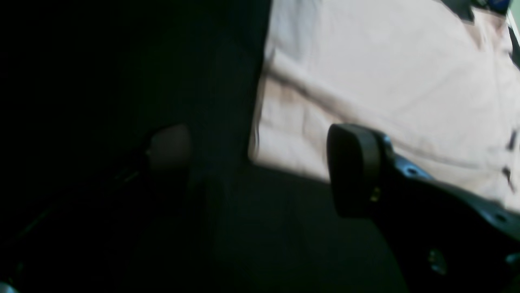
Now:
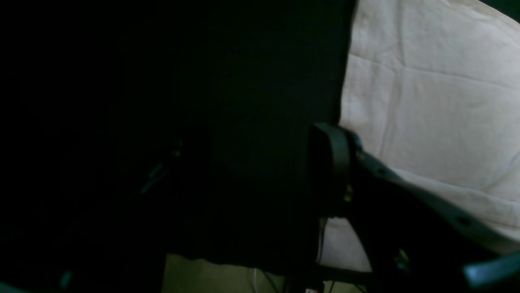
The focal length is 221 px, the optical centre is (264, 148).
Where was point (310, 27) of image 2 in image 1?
[178, 103]
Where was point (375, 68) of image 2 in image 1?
[258, 150]
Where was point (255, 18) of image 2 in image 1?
[102, 91]
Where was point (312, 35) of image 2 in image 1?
[180, 113]
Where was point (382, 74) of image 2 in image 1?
[265, 156]
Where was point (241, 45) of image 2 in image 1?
[76, 126]
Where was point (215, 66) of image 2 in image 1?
[32, 157]
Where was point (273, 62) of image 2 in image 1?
[125, 147]
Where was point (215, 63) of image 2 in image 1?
[32, 152]
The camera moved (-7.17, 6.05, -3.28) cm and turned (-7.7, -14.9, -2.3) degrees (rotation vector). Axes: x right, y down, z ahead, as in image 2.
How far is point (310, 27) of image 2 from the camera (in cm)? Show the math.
Same point in image 1: (178, 103)
Lens distortion: small
With the camera's turn undone = (178, 103) rotated by (7.7, 14.9, 2.3) degrees = (240, 73)
Parallax in x = 240 - 310 = -70 px
Pixels from centre = 240 - 264 = -24 px
Depth = (focal length * move right - pixels from centre * move ahead) / parallax = (221 * (-7.17) - (-24) * (-3.28)) / (-70) = (-1584.57 - 78.72) / (-70) = -1663.29 / (-70) = 23.8 cm
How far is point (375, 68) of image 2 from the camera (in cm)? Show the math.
Same point in image 1: (258, 150)
Lens distortion: small
With the camera's turn undone = (258, 150) rotated by (7.7, 14.9, 2.3) degrees = (317, 121)
Parallax in x = 317 - 375 = -58 px
Pixels from centre = 317 - 264 = 53 px
Depth = (focal length * move right - pixels from centre * move ahead) / parallax = (221 * (-7.17) - 53 * (-3.28)) / (-58) = (-1584.57 - (-173.84)) / (-58) = -1410.73 / (-58) = 24.3 cm
